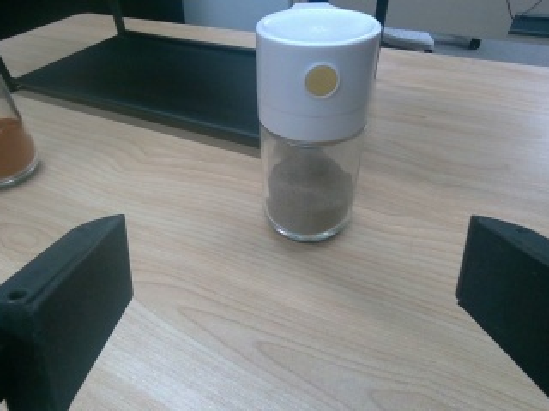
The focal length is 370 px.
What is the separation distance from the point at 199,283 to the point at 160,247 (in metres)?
0.042

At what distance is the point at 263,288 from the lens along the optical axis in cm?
21.8

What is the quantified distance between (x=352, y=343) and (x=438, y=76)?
37.3 centimetres

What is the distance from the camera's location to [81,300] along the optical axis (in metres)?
0.069

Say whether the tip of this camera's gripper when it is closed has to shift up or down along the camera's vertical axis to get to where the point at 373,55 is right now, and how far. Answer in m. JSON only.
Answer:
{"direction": "up", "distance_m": 0.077}

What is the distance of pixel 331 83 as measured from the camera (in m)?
0.166

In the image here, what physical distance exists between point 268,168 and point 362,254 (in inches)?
3.22

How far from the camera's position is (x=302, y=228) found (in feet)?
0.758

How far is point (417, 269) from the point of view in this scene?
0.229 m

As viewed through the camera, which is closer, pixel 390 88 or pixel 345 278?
pixel 345 278

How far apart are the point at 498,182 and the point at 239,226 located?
0.668 ft

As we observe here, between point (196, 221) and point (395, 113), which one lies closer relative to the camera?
point (196, 221)

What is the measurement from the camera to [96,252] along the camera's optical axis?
0.075 metres

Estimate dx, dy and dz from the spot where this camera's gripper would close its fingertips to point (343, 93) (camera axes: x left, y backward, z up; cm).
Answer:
(-2.7, -5.8, 6.0)

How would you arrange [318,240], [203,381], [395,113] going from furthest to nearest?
1. [395,113]
2. [318,240]
3. [203,381]

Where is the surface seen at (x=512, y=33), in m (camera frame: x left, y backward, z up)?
(-0.832, -1.335, 0.605)

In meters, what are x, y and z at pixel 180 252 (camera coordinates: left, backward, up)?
(0.061, -0.240, -0.031)

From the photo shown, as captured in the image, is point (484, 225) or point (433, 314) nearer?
point (484, 225)

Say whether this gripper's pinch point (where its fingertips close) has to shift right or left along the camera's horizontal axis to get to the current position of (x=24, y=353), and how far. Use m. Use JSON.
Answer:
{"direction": "left", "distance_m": 0.044}

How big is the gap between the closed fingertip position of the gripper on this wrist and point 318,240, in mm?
128

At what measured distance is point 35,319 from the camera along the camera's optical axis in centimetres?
5.6

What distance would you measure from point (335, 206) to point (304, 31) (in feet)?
0.325

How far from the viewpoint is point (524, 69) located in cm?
46.1

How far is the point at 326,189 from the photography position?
0.211 meters

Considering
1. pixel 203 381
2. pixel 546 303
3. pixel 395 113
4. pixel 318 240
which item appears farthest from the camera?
pixel 395 113

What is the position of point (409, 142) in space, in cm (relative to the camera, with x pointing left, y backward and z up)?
(-12.0, -33.8, 5.6)

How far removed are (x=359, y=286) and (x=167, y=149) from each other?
20.8 centimetres
